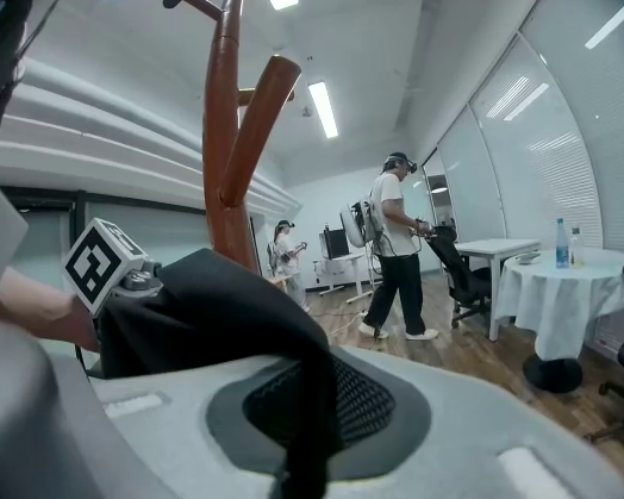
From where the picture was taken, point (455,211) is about 2.45 metres away.
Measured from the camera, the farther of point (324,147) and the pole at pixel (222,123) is point (324,147).
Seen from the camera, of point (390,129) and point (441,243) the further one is point (390,129).
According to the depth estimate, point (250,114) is 0.09 metres from the camera.
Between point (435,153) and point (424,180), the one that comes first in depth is point (435,153).
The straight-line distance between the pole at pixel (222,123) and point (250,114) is 0.06 metres.
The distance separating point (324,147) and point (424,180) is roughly 2.42 metres.
